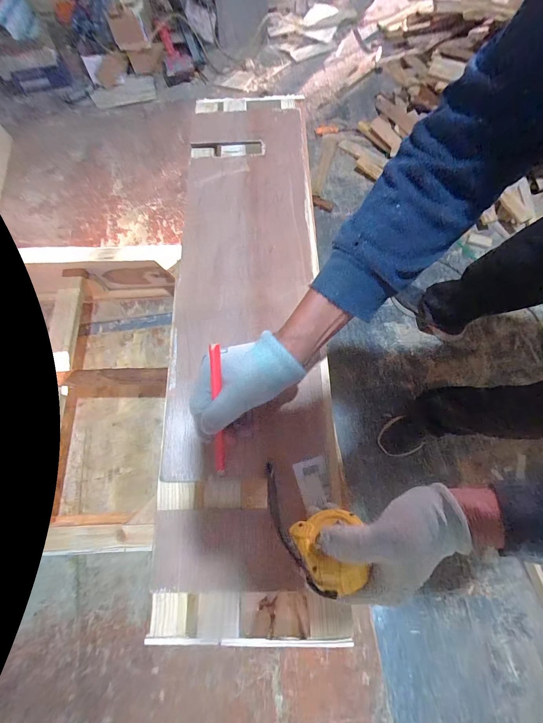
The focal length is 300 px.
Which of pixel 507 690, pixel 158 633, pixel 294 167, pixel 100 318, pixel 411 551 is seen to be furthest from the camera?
pixel 100 318

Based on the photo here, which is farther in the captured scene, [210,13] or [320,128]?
[210,13]

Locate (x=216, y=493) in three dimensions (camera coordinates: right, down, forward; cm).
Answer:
(-6.4, 15.3, 35.0)

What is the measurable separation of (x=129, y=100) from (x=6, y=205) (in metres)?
0.92

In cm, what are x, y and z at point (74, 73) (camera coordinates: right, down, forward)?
(-105.5, -154.2, 161.2)

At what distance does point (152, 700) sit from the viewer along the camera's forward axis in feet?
2.59

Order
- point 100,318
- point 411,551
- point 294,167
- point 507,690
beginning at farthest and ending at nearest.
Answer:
point 100,318 → point 507,690 → point 294,167 → point 411,551

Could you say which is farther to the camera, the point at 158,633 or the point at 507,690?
the point at 507,690

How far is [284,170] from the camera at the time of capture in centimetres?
49.3

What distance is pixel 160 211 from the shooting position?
1.35 meters

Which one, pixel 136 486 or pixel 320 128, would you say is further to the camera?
pixel 320 128

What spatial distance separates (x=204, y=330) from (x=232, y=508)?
8.82 inches

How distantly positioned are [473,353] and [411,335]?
236mm

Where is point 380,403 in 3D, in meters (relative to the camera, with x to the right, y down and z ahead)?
(0.375, 0.144, 1.038)

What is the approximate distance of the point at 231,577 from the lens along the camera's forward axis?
1.047ft

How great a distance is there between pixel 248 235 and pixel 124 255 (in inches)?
25.84

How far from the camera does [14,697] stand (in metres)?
0.78

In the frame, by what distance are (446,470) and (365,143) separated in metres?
1.49

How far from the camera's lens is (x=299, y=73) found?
2.00 m

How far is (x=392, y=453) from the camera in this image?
3.214ft

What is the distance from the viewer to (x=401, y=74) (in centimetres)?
175.6

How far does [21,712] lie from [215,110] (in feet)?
4.85

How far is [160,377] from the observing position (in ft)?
2.76
